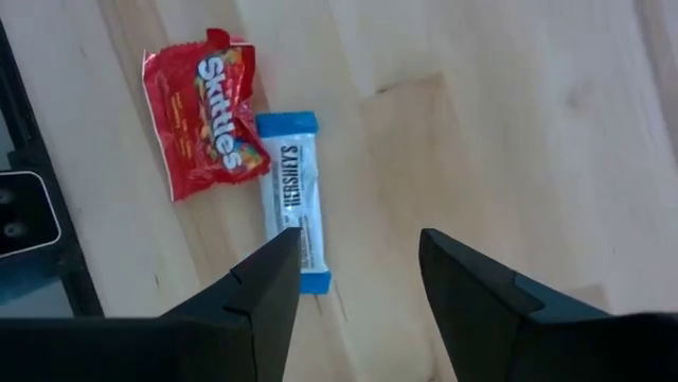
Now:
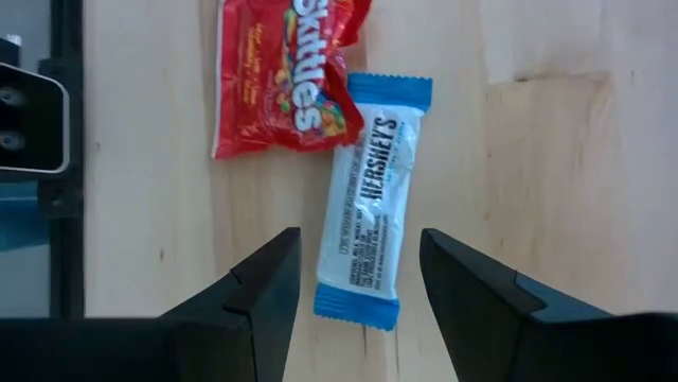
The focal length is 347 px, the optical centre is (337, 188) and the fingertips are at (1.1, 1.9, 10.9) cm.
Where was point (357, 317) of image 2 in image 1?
[307, 289]
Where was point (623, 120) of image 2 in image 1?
[457, 106]
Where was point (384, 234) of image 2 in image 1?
[307, 228]
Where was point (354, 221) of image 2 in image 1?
[284, 225]
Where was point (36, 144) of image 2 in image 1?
[33, 226]
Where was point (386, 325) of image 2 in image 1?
[324, 290]
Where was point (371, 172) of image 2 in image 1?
[288, 187]
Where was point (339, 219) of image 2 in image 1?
[275, 226]
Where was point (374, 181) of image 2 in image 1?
[292, 193]
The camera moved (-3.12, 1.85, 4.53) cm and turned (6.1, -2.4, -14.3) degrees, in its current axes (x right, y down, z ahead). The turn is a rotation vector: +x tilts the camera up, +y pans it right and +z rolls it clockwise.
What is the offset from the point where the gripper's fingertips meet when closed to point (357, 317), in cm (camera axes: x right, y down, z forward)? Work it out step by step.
Match in image 1: (307, 289)
Lens distortion: small
Corrected for the turn = (307, 289) rotated by (-6.1, 2.4, 14.3) degrees = (291, 320)
Disparity in x = 291 - 357 = -66 px
Pixels from centre = 291 - 337 = -46 px
Depth = (focal length * move right - pixels from centre * move ahead) / disparity = (347 * (-3.12) - (-46) * 4.53) / (-66) = (-1082.64 - (-208.38)) / (-66) = -874.26 / (-66) = 13.2 cm
Right of the camera = (x - centre x) * depth / focal length = (357 - 337) * 13.2 / 347 = 0.8 cm
Down from the camera = (y - centre y) * depth / focal length = (317 - 188) * 13.2 / 347 = 4.9 cm
Offset = (right, down, depth) - fingertips = (0.8, 4.9, 13.2) - (1.1, 1.9, 10.9) = (-0.3, 3.0, 2.3) cm
Between the fingers? no
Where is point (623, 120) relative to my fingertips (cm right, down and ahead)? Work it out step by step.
Match in image 1: (457, 106)
Lens distortion: small
Corrected for the turn = (457, 106) rotated by (-6.1, 2.4, 14.3) degrees = (484, 177)
Disparity in x = 484 - 623 = -139 px
Pixels from centre = 484 - 337 = 147 px
Depth = (focal length * move right - pixels from centre * move ahead) / disparity = (347 * (-3.12) - 147 * 4.53) / (-139) = (-1082.64 - 665.91) / (-139) = -1748.55 / (-139) = 12.6 cm
Right of the camera = (x - centre x) * depth / focal length = (623 - 337) * 12.6 / 347 = 10.4 cm
Down from the camera = (y - centre y) * depth / focal length = (120 - 188) * 12.6 / 347 = -2.5 cm
Offset = (right, down, depth) - fingertips = (10.4, -2.5, 12.6) - (1.1, 1.9, 10.9) = (9.3, -4.4, 1.7) cm
Between the fingers? no
